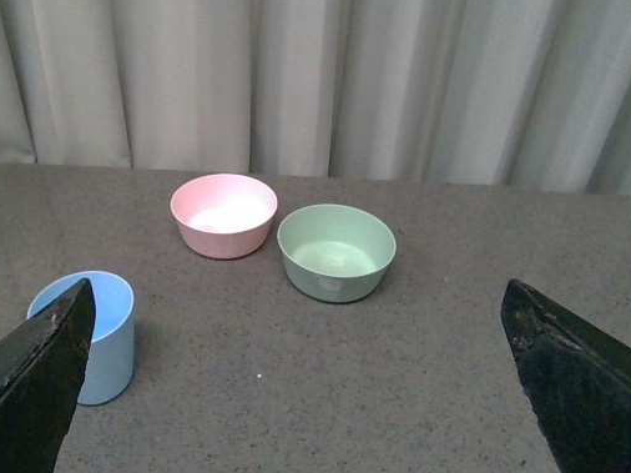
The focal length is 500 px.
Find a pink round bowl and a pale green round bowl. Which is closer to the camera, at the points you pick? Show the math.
Pink round bowl: pixel (223, 211), depth ≈ 61.2 cm
Pale green round bowl: pixel (337, 246), depth ≈ 55.4 cm
Comparison: 55.4 < 61.2
Closer to the camera: pale green round bowl
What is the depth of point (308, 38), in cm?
60.8
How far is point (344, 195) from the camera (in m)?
0.666
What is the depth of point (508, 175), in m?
0.722
